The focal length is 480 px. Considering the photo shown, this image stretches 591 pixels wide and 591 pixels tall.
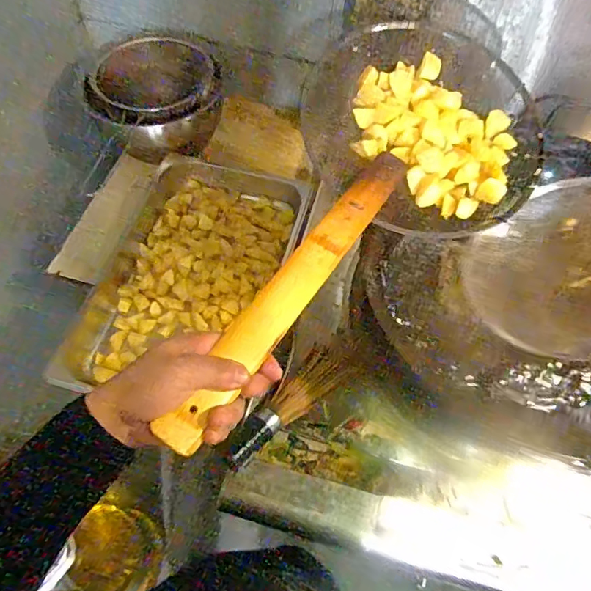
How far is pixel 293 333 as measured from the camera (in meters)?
0.77

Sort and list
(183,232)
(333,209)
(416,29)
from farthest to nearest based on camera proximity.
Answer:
(183,232), (416,29), (333,209)

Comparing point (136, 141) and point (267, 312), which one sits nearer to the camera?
point (267, 312)

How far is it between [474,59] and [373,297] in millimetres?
458

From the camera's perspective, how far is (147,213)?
1014 millimetres

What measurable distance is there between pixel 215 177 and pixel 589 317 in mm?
769

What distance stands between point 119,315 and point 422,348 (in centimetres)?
54.2

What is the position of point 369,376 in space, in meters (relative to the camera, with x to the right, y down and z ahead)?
(0.121, 0.134, 0.795)

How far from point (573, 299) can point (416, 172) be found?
0.33m

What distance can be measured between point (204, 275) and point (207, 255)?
1.79 inches

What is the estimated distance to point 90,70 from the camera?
957 mm

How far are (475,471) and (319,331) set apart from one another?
0.32 m

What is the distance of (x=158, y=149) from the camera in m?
1.04

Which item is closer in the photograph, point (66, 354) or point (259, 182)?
point (66, 354)

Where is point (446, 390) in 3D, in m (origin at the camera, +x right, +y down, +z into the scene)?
(0.238, 0.150, 0.762)

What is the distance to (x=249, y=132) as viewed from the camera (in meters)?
1.17

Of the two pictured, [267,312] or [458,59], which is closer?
[267,312]

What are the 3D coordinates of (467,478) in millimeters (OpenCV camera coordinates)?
(265, 282, 744)

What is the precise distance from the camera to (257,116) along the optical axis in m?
1.16

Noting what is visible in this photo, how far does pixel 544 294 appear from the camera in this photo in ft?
2.37

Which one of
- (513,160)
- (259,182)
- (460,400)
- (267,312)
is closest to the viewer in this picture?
(267,312)

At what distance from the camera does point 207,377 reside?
1.243ft

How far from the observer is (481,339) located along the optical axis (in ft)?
2.47
